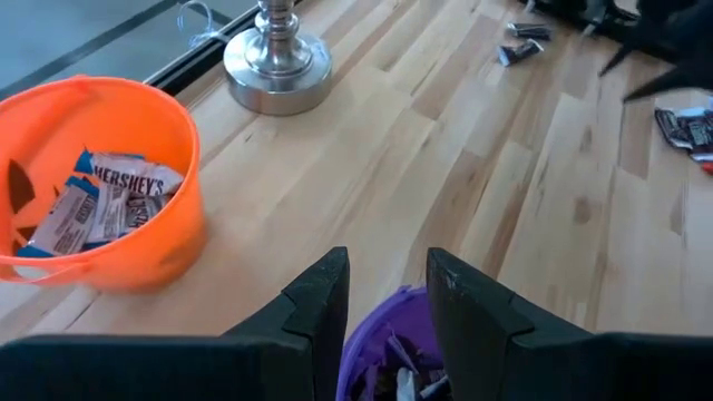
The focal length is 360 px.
What's the depth to the orange cup in meters? 0.282m
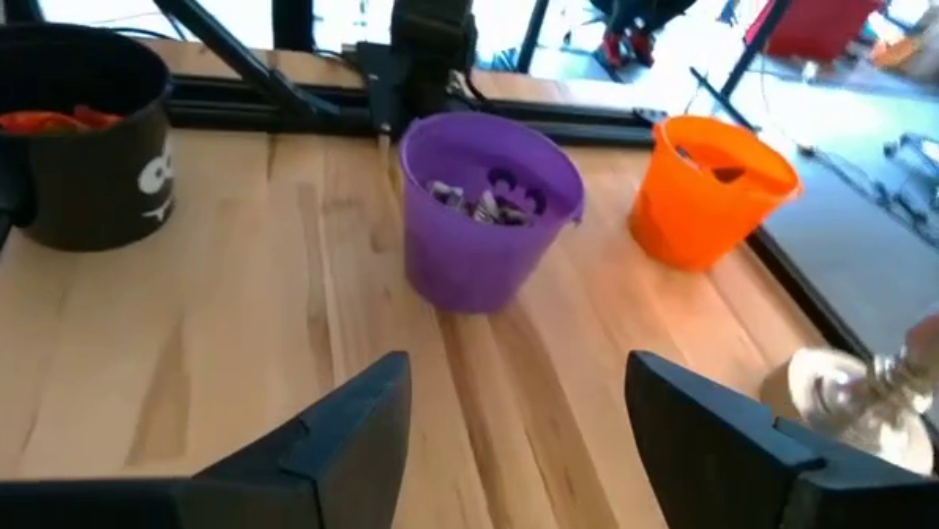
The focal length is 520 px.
What's the depth to the purple plastic cup near x=471, y=258 in meters? 0.380m
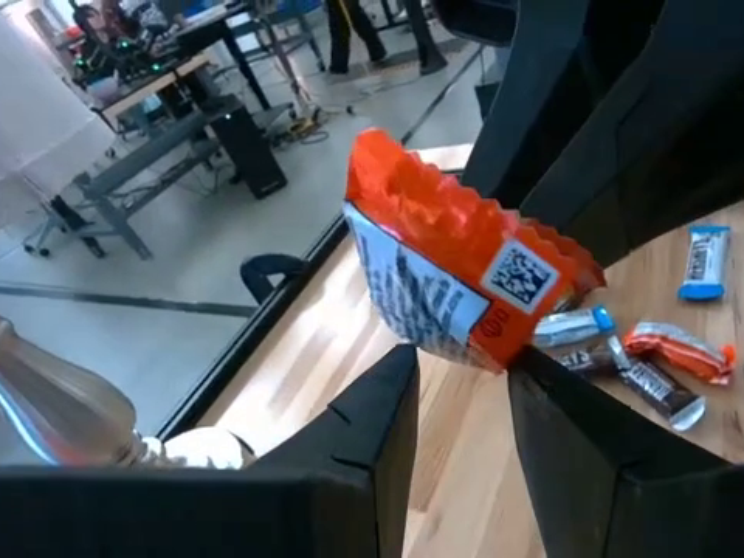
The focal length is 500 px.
What's the depth to the orange-wrapped candy near x=473, y=270 in meters? 0.069m
